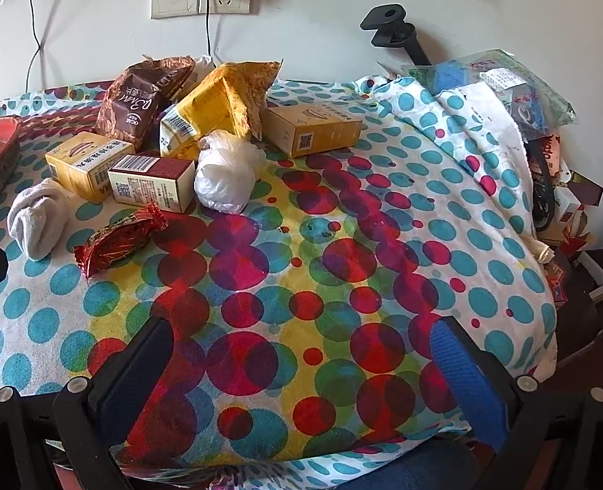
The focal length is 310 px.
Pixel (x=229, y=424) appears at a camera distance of 11.3 centimeters.
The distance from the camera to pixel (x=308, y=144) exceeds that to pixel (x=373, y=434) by 14.6 centimeters.
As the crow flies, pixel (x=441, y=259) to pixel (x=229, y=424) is 16.9 centimeters.
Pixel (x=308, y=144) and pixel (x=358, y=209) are 8.3 centimeters apart.
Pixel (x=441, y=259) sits 19.8 centimeters from the camera.
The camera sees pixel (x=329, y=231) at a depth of 20.5 centimeters.
